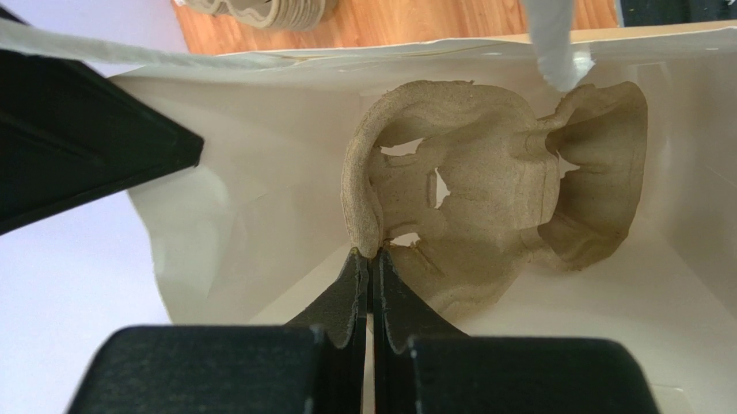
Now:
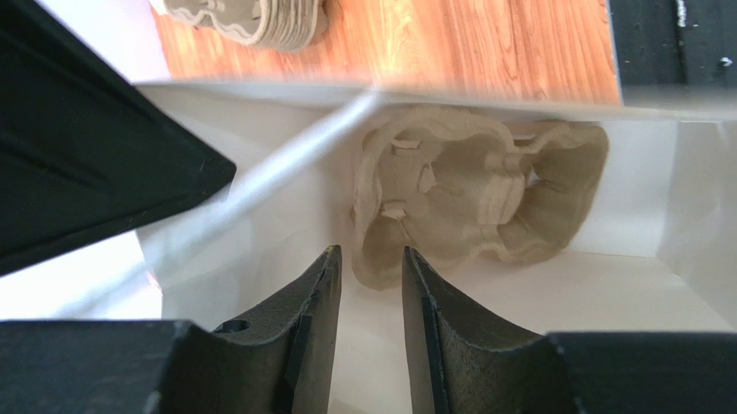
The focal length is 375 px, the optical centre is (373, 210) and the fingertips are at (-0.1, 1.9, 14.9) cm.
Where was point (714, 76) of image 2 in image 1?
[718, 15]
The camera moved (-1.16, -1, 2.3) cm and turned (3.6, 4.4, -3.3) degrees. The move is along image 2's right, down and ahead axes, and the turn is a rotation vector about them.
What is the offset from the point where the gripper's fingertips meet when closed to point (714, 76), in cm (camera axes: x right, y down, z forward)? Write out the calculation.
Same point in image 1: (718, 15)
Lens distortion: small
With the camera's turn undone = (718, 15) rotated by (-3.6, -4.4, 3.3) degrees = (669, 72)
Shift in x = 669 - 714 = -45 px
Pixels from centre = 669 - 373 = 296 px
Depth = (focal length × move right - pixels from centre × move ahead) / shift = (375 × (-1.16) - 296 × 2.3) / (-45) = (-435 - 680.8) / (-45) = -1115.8 / (-45) = 24.8 cm
Right of the camera ≈ 22.8 cm
Down from the camera ≈ -9.1 cm
Offset = (right, down, depth) - fingertips = (22.8, -9.1, 24.8) - (-0.1, 1.9, 14.9) = (22.9, -11.0, 9.9) cm
Between the fingers? no
